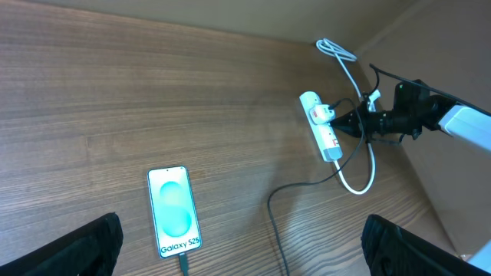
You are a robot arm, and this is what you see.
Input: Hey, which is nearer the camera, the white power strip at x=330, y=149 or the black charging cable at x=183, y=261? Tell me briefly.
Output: Looks like the black charging cable.
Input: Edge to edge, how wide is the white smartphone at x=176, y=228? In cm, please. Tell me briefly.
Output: Best guess: 7.1 cm.
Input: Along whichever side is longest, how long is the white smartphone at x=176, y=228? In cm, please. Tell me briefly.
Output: Estimated 14.4 cm.
